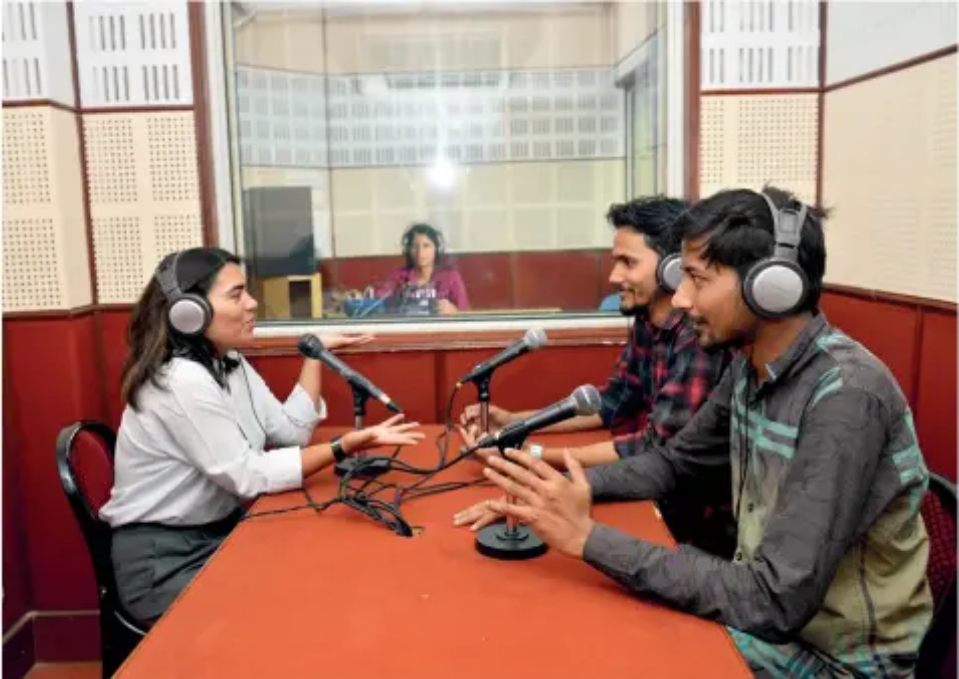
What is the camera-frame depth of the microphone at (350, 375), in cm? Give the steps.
Opposite edges: (298, 339), (402, 410)
True size across the view ≈ 30.4 cm
Apparent size = √((402 − 298)² + (410 − 339)²) = 126 px
Focal length ≈ 780 px
Depth = focal length × true size / apparent size = 780 × 30.4 / 126 = 188.2 cm
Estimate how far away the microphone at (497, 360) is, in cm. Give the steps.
Opposite edges: (456, 384), (545, 332)
True size across the view ≈ 23.7 cm
Apparent size = √((545 − 456)² + (384 − 332)²) = 103 px
Depth = focal length × true size / apparent size = 780 × 23.7 / 103 = 179.5 cm
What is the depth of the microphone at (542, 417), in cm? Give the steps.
Opposite edges: (467, 450), (594, 387)
True size across the view ≈ 25.9 cm
Apparent size = √((594 − 467)² + (450 − 387)²) = 142 px
Depth = focal length × true size / apparent size = 780 × 25.9 / 142 = 142.3 cm
